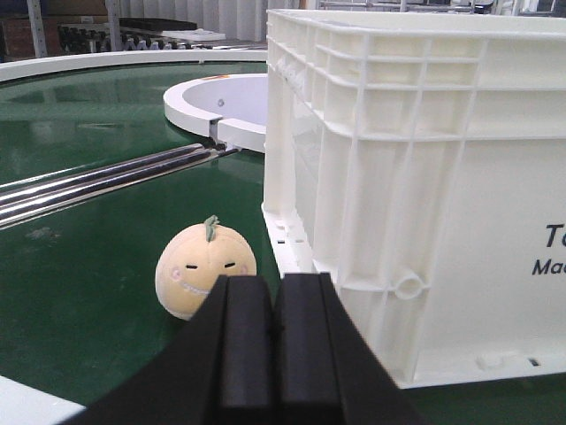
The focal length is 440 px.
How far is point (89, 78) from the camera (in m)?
1.28
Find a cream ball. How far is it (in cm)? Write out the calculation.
Position in the image: (205, 270)
Endpoints: (156, 294), (242, 237)
Apparent size = sqrt((242 - 156)**2 + (294 - 237)**2) = 103 px
Actual size ~ 7.9 cm
Distance = focal length * actual size / apparent size = 440 * 7.9 / 103 = 33.7 cm
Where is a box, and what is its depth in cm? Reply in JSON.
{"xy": [424, 177], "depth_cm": 23.5}
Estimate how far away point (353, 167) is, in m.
0.23
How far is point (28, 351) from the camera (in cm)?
31.4
